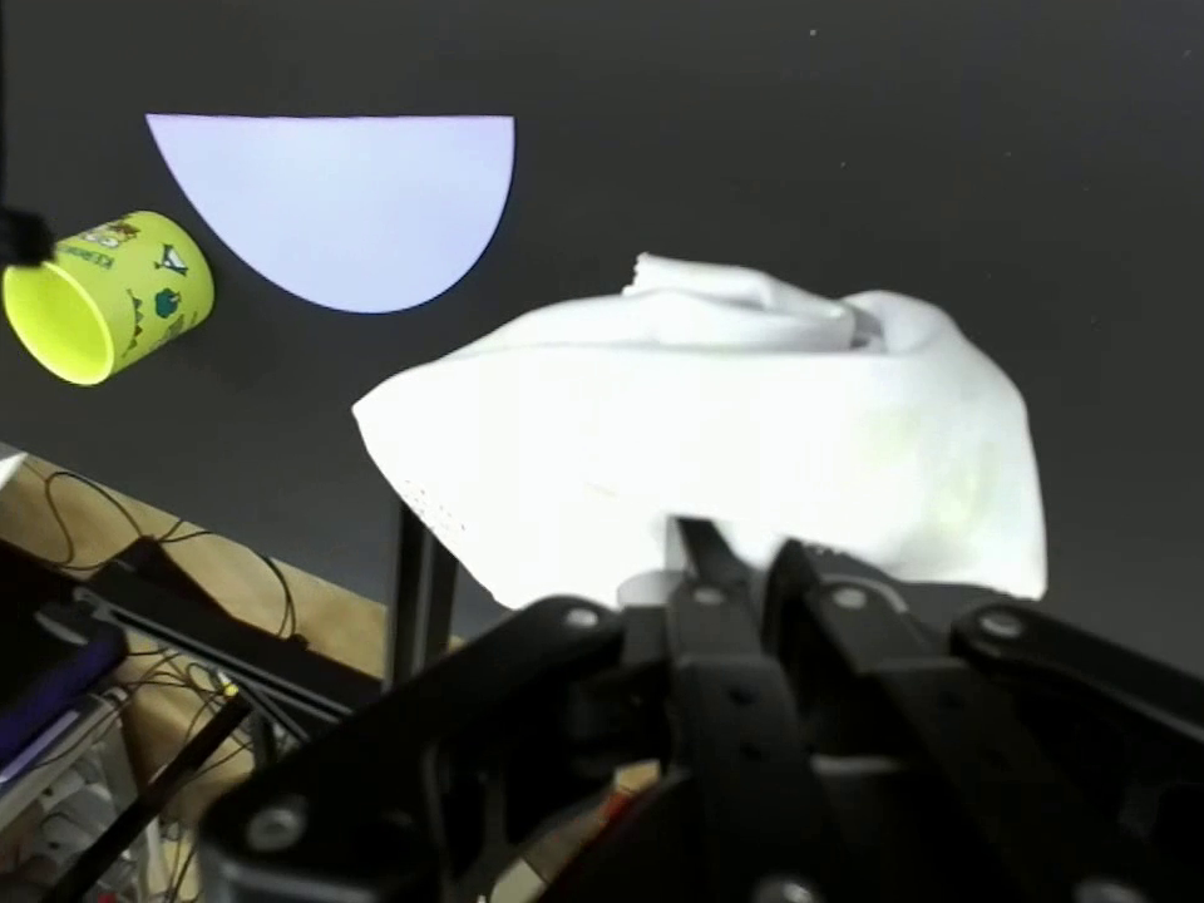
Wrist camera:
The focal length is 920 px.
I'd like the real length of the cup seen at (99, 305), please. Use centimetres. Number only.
12.7
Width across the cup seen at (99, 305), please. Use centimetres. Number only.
8.4
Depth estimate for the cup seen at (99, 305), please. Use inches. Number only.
22.1
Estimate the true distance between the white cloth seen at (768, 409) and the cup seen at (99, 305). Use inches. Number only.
20.5
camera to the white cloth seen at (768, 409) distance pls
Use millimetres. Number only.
157
